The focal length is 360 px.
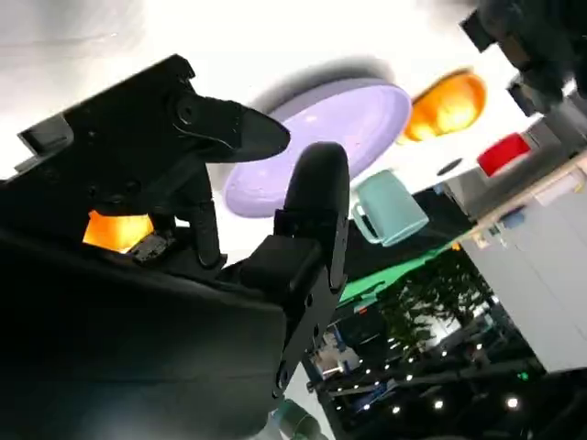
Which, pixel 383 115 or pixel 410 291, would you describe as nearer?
pixel 383 115

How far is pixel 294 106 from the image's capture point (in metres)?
0.254

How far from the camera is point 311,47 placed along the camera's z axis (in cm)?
23.7

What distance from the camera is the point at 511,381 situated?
3.540 m

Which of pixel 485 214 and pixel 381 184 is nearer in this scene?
pixel 381 184

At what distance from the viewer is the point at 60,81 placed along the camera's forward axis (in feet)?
0.579

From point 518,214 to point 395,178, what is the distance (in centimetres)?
203.2

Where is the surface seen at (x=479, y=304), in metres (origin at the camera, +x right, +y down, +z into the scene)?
(1.922, 0.845, 3.706)

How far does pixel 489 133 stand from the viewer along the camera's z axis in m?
0.633

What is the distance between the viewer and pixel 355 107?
32.1 cm

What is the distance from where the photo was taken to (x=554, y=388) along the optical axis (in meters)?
3.035

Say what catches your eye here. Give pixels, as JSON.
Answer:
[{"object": "plate", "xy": [322, 138]}]

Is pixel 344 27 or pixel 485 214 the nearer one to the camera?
pixel 344 27

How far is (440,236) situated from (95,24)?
1.109 meters

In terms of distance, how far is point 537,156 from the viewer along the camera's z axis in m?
1.755

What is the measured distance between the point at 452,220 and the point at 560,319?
65.65 inches

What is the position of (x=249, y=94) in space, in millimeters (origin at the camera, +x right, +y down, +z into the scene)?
(-30, -89, 248)

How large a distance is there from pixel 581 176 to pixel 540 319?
108.5cm
